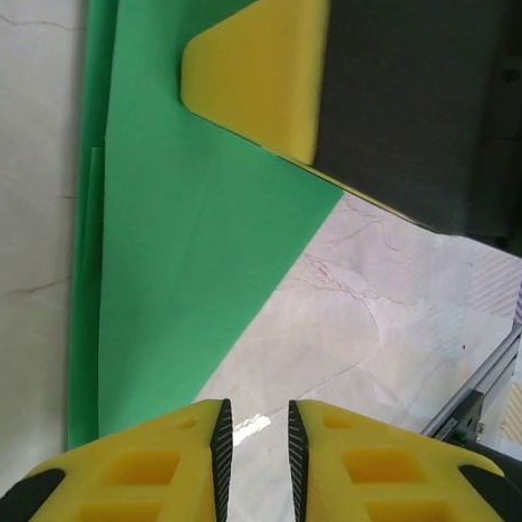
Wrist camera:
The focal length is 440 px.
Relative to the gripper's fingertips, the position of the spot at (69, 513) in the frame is lower.
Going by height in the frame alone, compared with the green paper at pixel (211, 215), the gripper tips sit lower.
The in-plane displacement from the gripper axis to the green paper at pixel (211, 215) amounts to 0.013 meters to the left and 0.030 meters up.
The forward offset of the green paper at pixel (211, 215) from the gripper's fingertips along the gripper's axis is 0.044 meters.
